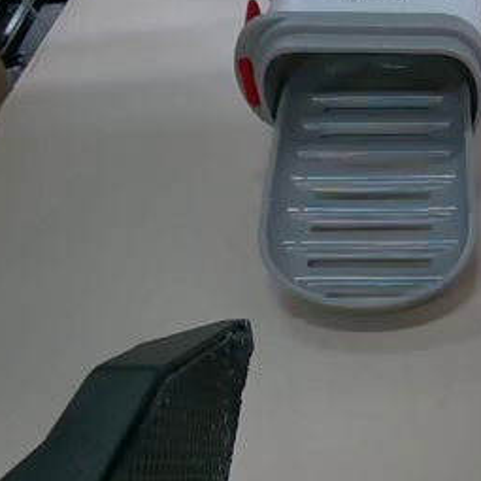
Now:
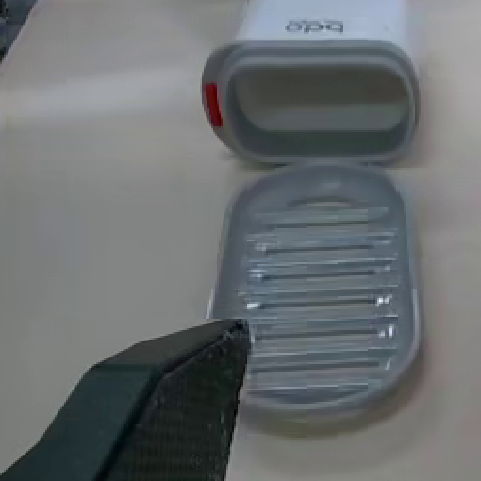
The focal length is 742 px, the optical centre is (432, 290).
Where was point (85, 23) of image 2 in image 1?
[114, 9]
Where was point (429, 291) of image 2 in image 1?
[472, 202]
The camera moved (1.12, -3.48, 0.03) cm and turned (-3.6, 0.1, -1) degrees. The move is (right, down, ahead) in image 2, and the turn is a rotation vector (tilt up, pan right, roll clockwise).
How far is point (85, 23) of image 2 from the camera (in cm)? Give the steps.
In image 1: (114, 9)
Lens distortion: small
Corrected for the turn = (114, 9) rotated by (3.6, -0.1, 1) degrees = (109, -52)
Parallax in y = -52 − 23 = -75 px
Pixels from centre = -52 − 290 = -342 px
Depth = (focal length × move down − pixels from centre × move ahead) / parallax = (742 × (-3.48) − (-342) × 0.03) / (-75) = (-2582.16 − (-10.26)) / (-75) = -2571.9 / (-75) = 34.3 cm
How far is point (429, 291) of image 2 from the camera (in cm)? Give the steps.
In image 1: (472, 202)
Lens distortion: small
Corrected for the turn = (472, 202) rotated by (3.6, -0.1, 1) degrees = (473, 155)
Parallax in y = 155 − 291 = -136 px
Pixels from centre = 155 − 290 = -135 px
Depth = (focal length × move down − pixels from centre × move ahead) / parallax = (742 × (-3.48) − (-135) × 0.03) / (-136) = (-2582.16 − (-4.05)) / (-136) = -2578.11 / (-136) = 19.0 cm
